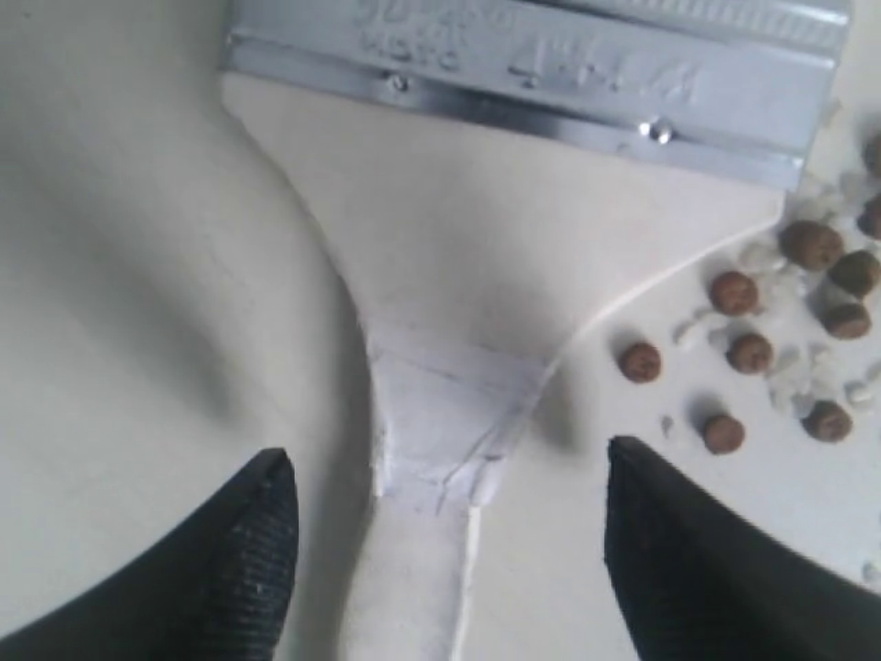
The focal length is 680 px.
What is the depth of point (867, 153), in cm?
11.4
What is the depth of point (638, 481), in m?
0.100
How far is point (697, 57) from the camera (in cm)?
10.4
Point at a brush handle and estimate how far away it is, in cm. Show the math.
Pixel: (405, 609)
Endpoints: (353, 575), (466, 592)
Apparent size = sqrt((466 - 353)**2 + (592 - 575)**2) = 114 px
True size ~ 2.2 cm
Distance = focal length * true size / apparent size = 680 * 2.2 / 114 = 13.1 cm
